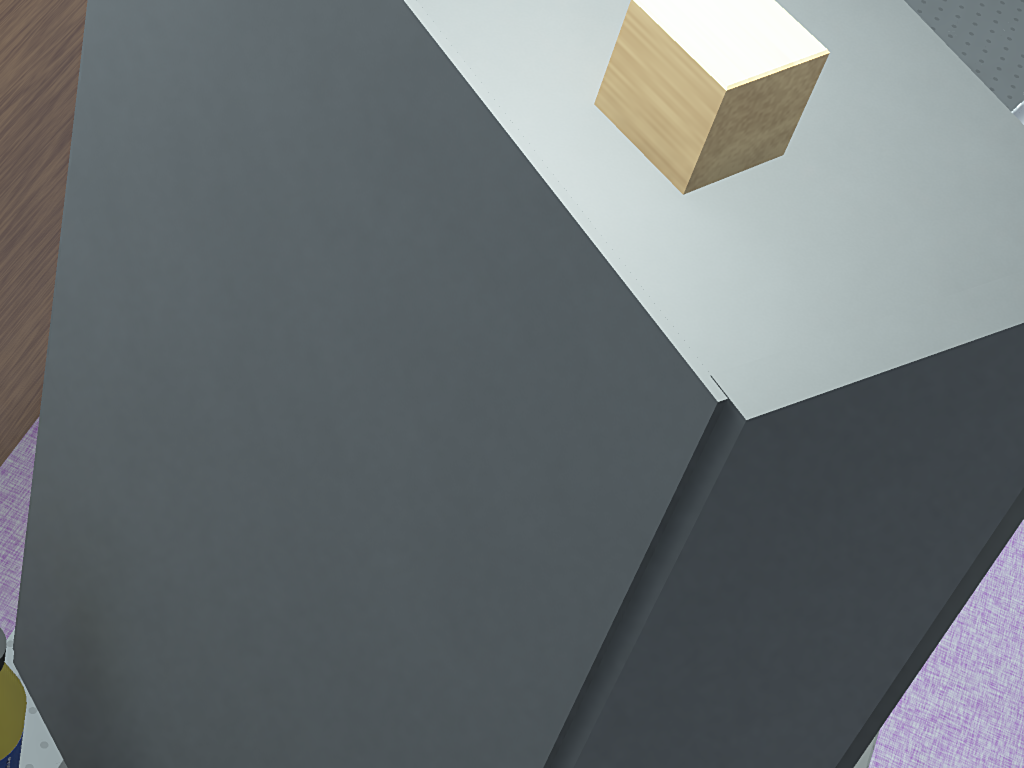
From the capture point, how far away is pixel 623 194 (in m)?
0.617

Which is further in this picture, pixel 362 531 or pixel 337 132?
pixel 362 531

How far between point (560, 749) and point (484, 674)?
0.041m

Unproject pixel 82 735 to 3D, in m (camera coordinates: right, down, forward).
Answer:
(-0.233, 0.191, 1.138)

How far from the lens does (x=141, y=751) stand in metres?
1.061

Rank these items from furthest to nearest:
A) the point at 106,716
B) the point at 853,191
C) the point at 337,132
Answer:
the point at 106,716 > the point at 337,132 > the point at 853,191

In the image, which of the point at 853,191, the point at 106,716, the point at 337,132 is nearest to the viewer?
the point at 853,191

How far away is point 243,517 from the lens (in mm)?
869

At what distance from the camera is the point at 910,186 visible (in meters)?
0.652

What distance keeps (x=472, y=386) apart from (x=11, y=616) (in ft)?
4.947

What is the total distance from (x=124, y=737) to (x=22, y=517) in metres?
1.135

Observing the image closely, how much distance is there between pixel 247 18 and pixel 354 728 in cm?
28.2

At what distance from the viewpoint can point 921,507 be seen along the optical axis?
692 millimetres

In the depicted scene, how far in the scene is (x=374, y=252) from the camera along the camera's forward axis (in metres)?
0.712

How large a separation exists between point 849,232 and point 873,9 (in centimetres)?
11.6

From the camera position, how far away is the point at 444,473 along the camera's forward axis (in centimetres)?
71.2

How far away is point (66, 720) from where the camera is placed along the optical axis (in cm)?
115.6

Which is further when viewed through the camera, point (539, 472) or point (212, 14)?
point (212, 14)

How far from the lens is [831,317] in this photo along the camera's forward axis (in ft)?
1.979

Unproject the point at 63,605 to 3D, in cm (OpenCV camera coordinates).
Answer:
(-23.6, 11.7, 110.5)

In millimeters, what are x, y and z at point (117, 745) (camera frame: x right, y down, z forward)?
(-205, 188, 1092)

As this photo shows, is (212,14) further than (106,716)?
No
